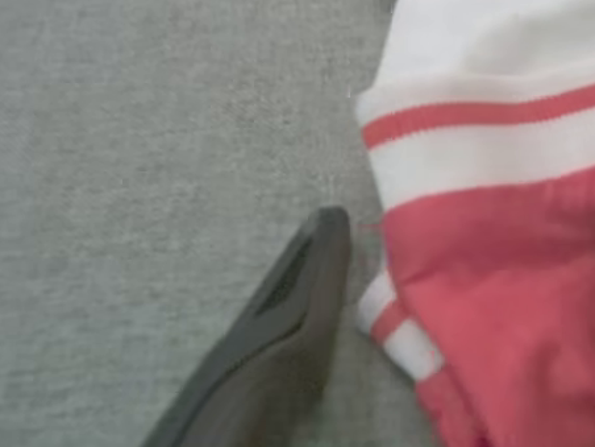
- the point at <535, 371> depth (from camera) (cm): 8.0
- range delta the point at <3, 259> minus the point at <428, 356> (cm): 3.5
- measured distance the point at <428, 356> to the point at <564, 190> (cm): 3.2
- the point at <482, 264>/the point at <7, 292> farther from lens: point at <7, 292>
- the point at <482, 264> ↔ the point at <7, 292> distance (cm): 7.8
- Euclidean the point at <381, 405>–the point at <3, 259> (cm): 7.1
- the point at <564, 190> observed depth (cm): 9.2
